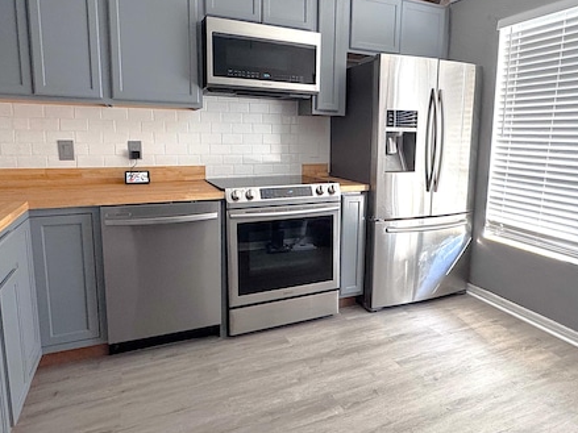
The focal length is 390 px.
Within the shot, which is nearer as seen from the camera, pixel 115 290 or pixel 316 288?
pixel 115 290

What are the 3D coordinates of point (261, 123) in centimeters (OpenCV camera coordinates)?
(-21, -76, 313)

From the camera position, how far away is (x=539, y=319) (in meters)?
2.73

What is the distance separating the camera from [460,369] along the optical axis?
228 cm

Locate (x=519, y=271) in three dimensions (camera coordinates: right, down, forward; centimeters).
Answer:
(171, 41, 285)

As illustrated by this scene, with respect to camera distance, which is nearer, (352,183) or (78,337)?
(78,337)

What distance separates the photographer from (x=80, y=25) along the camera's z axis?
2.28m

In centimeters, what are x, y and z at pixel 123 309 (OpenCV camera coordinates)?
(-95, 53, 238)

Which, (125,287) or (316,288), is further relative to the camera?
(316,288)

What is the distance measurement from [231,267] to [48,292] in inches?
39.0

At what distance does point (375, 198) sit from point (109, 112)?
1.94m

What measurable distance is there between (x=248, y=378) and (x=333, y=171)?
5.84 ft

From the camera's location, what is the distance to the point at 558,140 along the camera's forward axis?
2479mm

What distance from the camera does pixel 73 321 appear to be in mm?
2333

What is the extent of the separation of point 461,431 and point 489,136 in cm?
213

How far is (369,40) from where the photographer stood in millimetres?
2957

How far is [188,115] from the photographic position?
293 centimetres

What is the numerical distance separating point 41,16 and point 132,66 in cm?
50

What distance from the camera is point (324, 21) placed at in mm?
2795

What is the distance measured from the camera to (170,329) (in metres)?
2.50

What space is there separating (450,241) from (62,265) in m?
2.67
